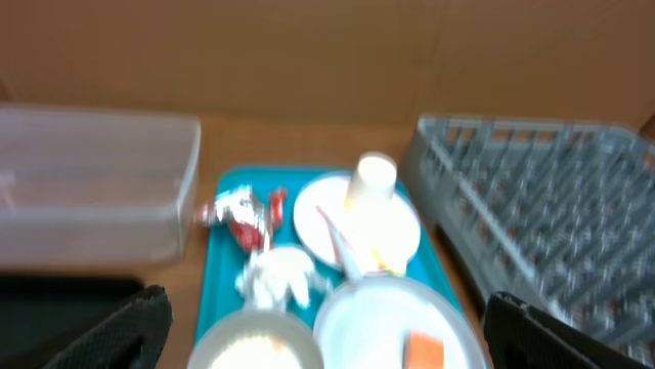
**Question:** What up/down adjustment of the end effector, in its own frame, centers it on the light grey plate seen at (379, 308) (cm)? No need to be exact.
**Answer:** 23 centimeters down.

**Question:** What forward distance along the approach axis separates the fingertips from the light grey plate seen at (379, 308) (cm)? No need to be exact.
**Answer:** About 22 centimeters.

